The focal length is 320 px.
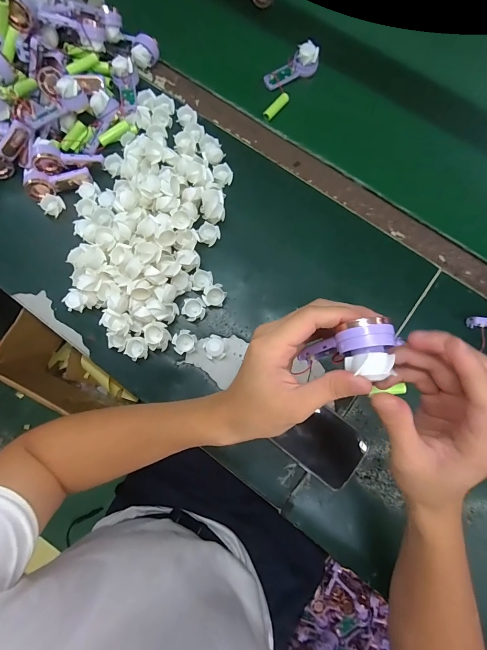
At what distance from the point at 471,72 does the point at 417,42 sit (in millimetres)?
167

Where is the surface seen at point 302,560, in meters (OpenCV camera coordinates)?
(0.095, 0.378, 0.520)

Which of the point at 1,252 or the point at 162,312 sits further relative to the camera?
the point at 1,252

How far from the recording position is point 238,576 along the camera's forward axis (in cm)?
41.6

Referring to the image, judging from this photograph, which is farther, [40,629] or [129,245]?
[129,245]

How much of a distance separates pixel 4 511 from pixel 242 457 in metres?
0.26

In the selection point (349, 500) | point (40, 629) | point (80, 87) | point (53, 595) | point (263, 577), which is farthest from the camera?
point (263, 577)

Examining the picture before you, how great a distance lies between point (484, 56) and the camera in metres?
0.82

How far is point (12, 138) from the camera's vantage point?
0.46 meters

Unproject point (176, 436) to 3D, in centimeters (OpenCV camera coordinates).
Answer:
(-6.3, 10.6, 30.6)

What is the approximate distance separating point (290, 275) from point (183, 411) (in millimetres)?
254

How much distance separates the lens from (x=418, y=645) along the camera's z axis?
0.965ft

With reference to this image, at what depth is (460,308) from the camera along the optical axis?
455 millimetres

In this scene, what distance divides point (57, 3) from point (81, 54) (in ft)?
0.26

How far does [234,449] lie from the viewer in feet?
1.43

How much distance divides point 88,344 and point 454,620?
48.5 centimetres

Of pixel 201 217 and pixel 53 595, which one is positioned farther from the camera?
pixel 201 217

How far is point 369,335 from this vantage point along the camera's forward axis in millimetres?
215

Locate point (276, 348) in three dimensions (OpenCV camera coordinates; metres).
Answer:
(0.023, 0.016, 0.223)

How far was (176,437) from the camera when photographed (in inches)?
12.06

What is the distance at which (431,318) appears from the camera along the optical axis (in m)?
0.45

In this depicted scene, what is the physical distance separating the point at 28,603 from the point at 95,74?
628mm

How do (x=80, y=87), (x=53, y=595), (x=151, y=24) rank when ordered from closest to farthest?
(x=53, y=595) → (x=80, y=87) → (x=151, y=24)
